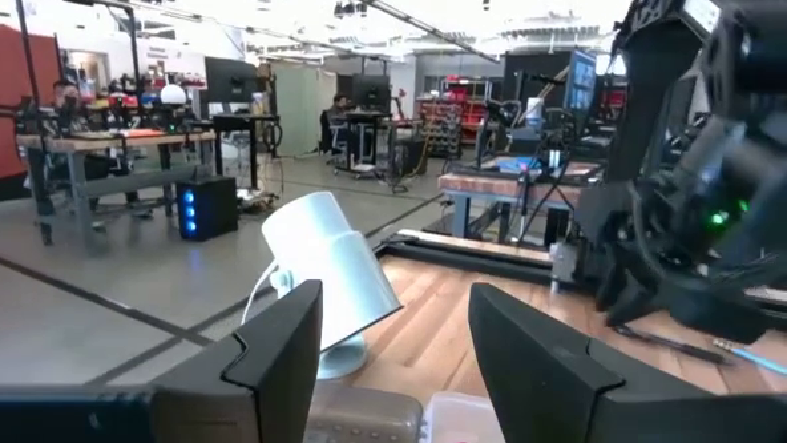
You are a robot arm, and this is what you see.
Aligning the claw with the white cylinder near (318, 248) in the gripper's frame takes 58 millimeters left and 110 millimeters down.
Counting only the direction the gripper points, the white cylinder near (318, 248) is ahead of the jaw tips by 306 millimeters.
